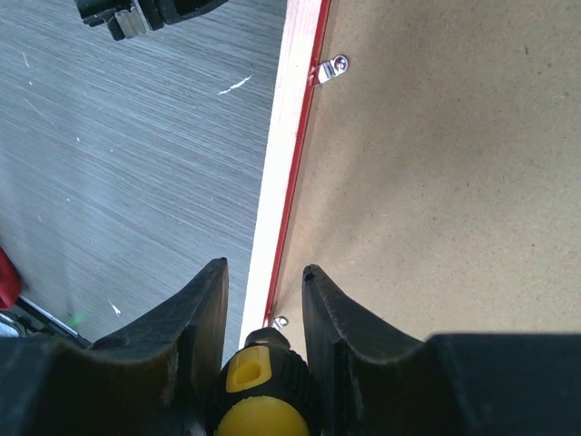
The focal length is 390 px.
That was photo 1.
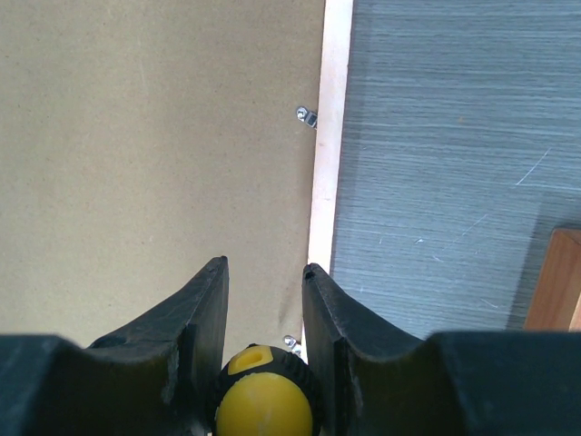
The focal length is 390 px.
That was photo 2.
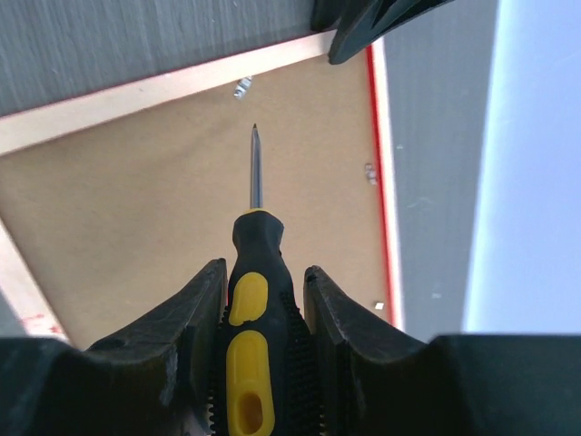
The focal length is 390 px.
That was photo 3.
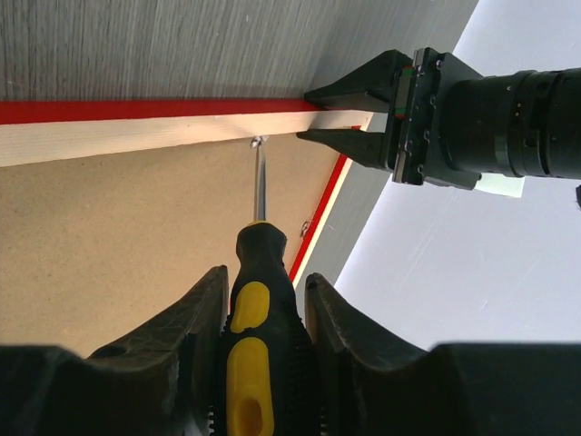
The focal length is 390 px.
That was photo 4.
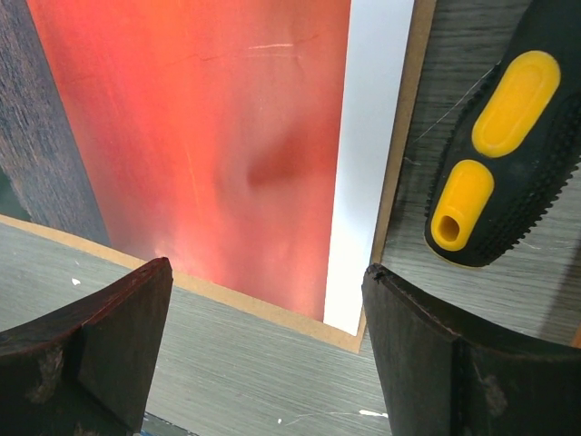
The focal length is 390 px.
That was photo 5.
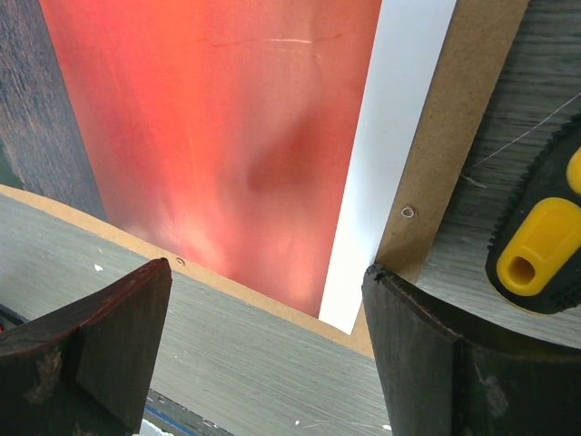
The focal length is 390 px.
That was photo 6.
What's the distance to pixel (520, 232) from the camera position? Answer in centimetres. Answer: around 9 centimetres
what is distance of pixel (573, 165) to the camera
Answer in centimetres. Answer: around 8 centimetres
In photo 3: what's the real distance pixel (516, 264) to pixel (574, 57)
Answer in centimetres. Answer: around 30 centimetres
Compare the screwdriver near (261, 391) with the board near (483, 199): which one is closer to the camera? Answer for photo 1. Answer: the screwdriver
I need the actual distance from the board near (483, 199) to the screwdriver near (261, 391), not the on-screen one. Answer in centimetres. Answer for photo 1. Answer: around 14 centimetres
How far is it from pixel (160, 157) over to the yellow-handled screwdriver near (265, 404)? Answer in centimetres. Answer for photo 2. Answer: around 23 centimetres
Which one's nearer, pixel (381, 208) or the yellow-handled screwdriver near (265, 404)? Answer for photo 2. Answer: the yellow-handled screwdriver near (265, 404)
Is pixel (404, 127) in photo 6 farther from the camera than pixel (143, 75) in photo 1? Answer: no
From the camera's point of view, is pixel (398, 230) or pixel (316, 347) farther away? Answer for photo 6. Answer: pixel (316, 347)
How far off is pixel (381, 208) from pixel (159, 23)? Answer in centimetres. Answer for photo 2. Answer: around 19 centimetres
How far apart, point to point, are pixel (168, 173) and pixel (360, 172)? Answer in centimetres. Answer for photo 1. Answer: around 14 centimetres
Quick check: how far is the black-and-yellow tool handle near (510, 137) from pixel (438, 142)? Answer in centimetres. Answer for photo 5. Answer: around 3 centimetres
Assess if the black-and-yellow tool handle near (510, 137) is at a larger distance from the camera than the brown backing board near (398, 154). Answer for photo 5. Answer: no
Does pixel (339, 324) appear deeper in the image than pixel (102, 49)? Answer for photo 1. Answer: no
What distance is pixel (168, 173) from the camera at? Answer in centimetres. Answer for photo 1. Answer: around 28 centimetres
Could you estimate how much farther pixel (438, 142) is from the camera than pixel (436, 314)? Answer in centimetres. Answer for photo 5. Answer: around 3 centimetres
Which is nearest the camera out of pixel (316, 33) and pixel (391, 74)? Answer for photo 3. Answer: pixel (316, 33)
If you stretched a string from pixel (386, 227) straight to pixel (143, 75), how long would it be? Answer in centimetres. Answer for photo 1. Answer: around 17 centimetres
